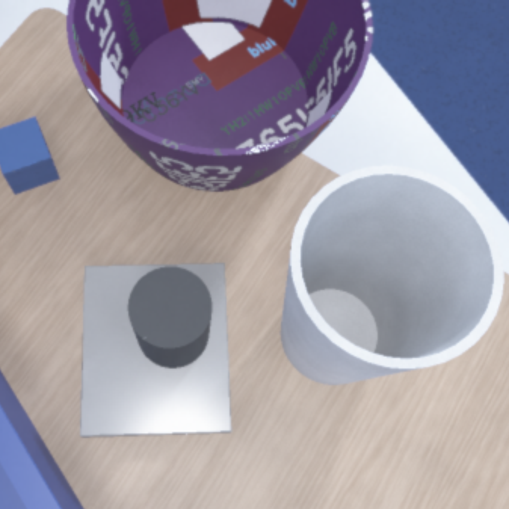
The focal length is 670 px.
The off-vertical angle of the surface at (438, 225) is 6°.
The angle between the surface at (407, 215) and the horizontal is 84°.
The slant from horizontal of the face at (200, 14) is 72°.
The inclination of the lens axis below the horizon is 70°.
